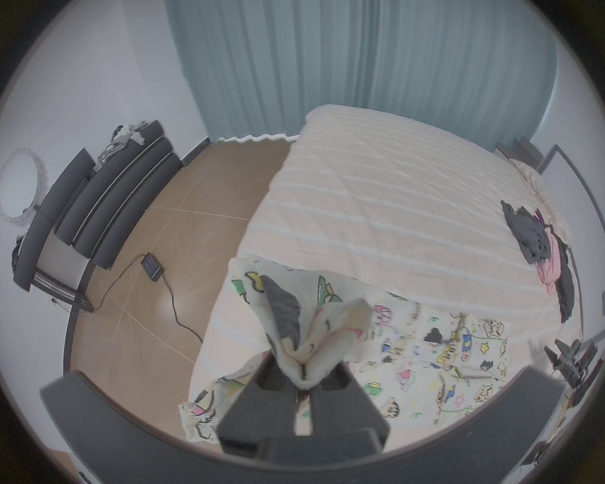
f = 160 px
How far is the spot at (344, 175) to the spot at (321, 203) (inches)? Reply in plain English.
As the crow flies, the spot at (344, 175) to the spot at (321, 203) is 5.3 in.
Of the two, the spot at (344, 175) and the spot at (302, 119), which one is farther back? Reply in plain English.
Between the spot at (344, 175) and the spot at (302, 119), the object deeper in the scene is the spot at (302, 119).
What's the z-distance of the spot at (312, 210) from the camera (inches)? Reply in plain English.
Judging by eye, the spot at (312, 210) is 15.2 in from the camera.
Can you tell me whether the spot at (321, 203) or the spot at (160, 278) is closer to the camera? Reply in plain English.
In this photo, of the spot at (321, 203) and the spot at (160, 278), the one closer to the camera is the spot at (321, 203).
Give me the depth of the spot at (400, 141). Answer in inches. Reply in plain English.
The camera sees the spot at (400, 141) at a depth of 22.6 in.
